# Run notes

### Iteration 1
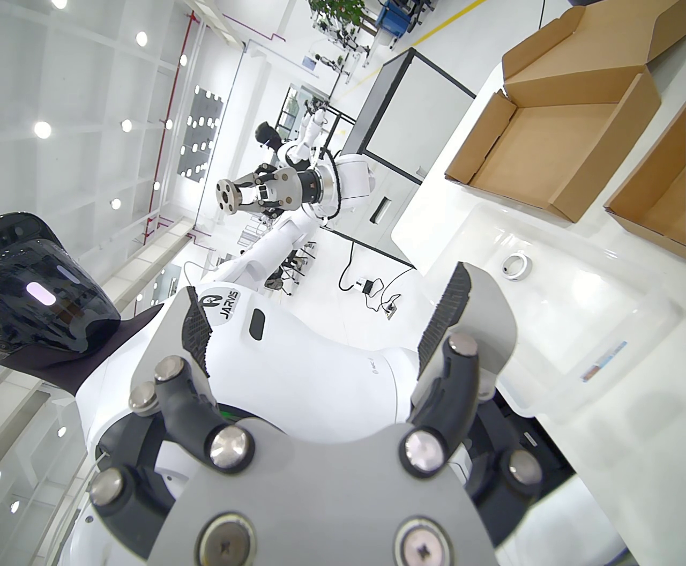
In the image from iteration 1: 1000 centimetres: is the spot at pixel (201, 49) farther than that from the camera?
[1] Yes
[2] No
2

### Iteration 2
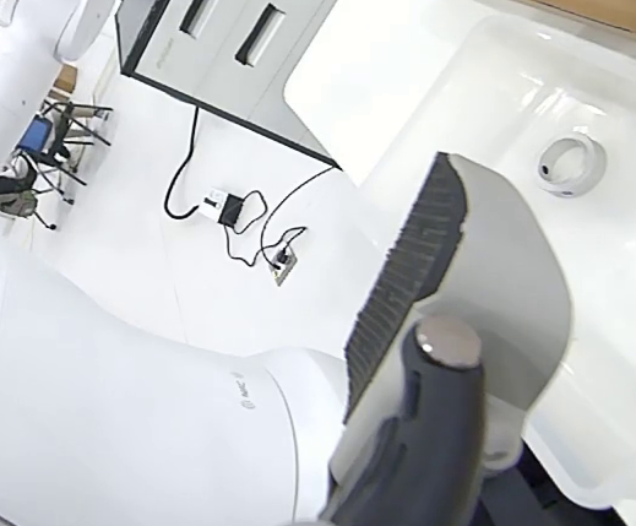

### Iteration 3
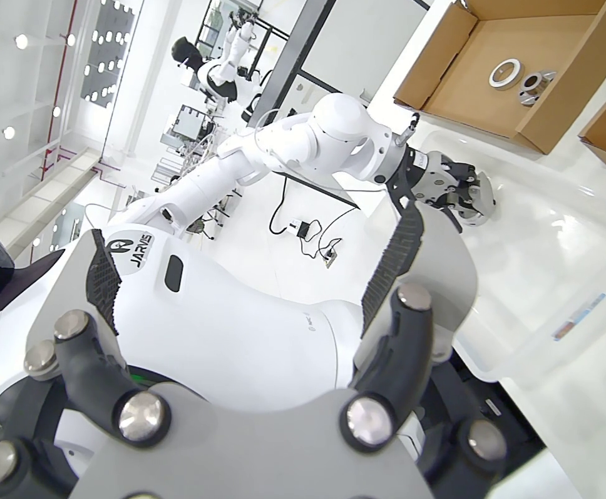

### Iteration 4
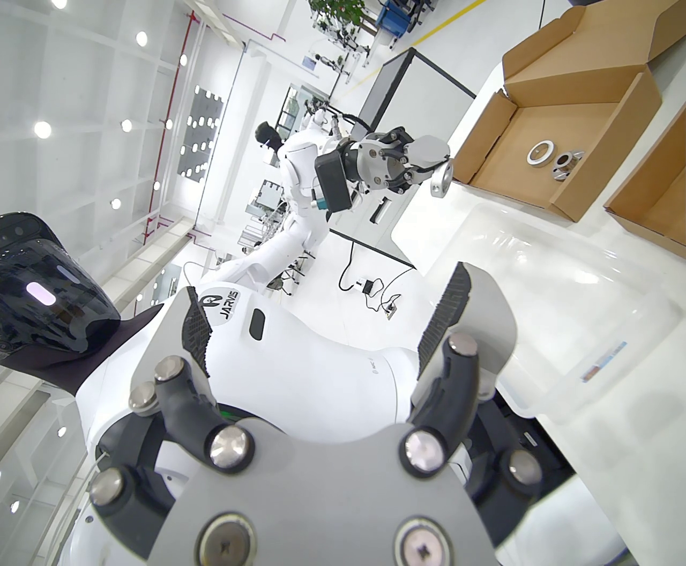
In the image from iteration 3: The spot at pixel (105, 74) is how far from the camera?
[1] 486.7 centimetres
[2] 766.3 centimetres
1
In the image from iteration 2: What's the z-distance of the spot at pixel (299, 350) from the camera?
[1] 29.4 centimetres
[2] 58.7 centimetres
2
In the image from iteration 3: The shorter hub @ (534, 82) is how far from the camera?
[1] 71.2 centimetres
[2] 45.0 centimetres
2
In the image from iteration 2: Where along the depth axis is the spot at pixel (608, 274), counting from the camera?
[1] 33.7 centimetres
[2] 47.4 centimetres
2
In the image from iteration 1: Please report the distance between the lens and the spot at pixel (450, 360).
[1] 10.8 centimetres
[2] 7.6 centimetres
2
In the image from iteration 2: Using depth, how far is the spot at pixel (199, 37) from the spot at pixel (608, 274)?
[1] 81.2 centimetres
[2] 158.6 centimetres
1
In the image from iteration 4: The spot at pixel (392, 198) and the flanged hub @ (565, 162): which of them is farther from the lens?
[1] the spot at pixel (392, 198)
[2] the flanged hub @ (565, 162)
1
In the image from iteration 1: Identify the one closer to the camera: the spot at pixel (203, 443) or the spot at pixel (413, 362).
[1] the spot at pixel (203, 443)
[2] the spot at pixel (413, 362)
1
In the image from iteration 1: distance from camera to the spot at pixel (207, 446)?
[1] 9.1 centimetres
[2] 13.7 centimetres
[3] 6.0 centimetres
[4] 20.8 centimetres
3
